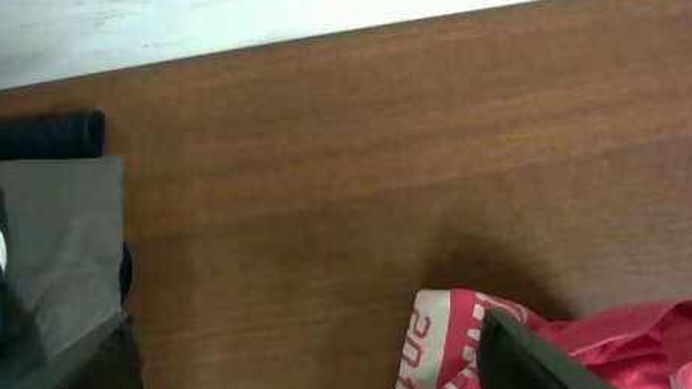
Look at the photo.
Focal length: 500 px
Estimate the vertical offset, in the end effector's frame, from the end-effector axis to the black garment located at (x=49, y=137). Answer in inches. down by 3in
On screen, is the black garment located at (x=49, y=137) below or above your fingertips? above
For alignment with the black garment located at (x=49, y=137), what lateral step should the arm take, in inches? left by 8in
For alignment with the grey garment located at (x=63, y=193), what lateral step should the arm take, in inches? left by 6in
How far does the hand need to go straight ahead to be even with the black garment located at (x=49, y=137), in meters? 0.29m
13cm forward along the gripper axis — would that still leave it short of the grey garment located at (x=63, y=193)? yes
